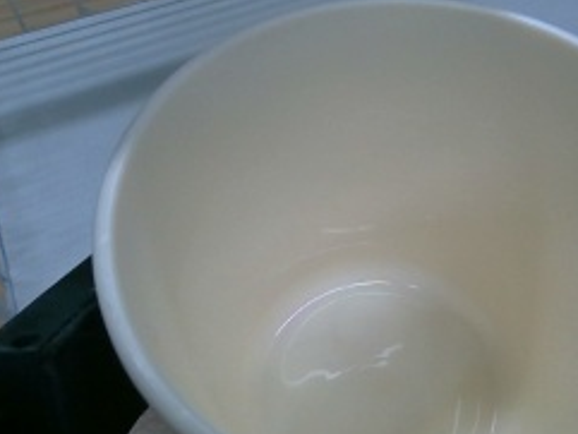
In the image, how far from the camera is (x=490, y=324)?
0.119 m

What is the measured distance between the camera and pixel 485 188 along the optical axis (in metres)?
0.106

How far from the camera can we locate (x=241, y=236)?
10.4cm

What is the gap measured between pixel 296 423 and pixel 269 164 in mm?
57

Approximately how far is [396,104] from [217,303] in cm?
5.2

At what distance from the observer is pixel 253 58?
0.296 ft

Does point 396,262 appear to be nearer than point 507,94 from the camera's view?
No

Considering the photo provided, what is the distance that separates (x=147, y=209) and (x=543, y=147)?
2.76 inches

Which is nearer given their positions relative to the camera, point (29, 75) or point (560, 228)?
point (560, 228)

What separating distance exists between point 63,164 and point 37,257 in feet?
0.128

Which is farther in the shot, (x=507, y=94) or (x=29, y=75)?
(x=29, y=75)

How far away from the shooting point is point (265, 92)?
0.094 metres

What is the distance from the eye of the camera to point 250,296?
11.5 centimetres

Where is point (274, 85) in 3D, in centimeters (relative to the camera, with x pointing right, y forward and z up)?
(-0.2, 9.4, 2.4)

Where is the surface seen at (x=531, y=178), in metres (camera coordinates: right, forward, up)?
(0.047, 0.096, 0.007)

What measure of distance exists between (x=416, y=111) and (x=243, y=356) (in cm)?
6.4

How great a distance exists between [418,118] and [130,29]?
0.585 feet

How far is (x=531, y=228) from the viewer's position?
0.327 feet

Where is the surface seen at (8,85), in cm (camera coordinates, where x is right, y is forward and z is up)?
(-11.1, 22.0, 5.3)

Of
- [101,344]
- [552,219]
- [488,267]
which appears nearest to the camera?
[101,344]

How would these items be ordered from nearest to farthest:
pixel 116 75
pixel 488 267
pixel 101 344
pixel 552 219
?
pixel 101 344, pixel 552 219, pixel 488 267, pixel 116 75

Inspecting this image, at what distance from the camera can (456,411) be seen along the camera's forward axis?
111mm

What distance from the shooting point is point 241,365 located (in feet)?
0.376
